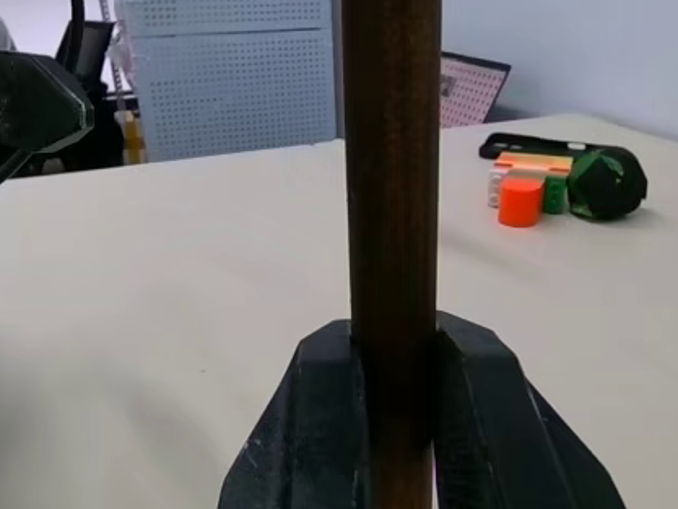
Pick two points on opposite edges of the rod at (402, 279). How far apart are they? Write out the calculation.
Actual size ≈ 1.1 cm
Endpoints: (350, 279), (436, 279)
Apparent size = 436 - 350 = 86 px
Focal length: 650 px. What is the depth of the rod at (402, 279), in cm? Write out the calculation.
Depth = focal length · actual size / apparent size = 650 · 1.1 / 86 = 8.3 cm
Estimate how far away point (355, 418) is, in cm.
7.2
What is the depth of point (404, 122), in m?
0.076
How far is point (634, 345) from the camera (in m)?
0.343
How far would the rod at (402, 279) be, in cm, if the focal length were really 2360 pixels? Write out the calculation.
Depth = focal length · actual size / apparent size = 2360 · 1.1 / 86 = 30.2 cm
